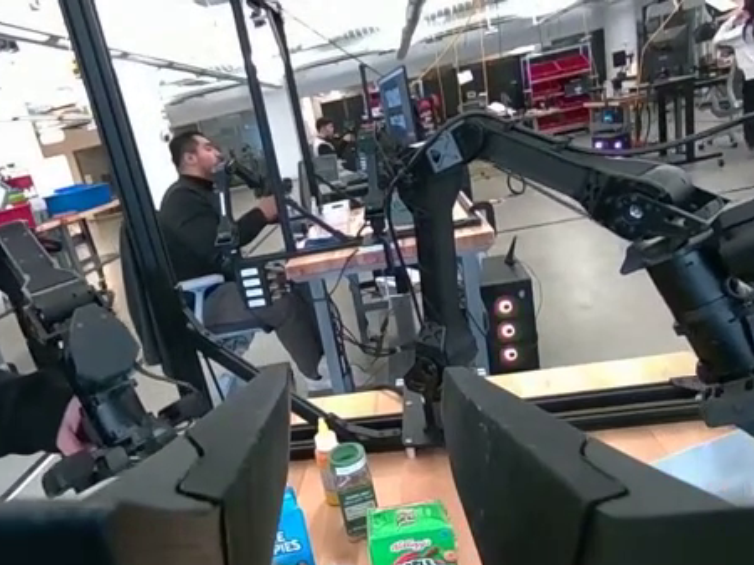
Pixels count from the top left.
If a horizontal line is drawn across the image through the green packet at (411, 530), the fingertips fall above it.
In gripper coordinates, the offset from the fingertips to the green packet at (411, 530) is 2.6 inches right, 11.7 inches down and 10.8 inches forward.
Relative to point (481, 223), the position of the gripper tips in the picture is lower.
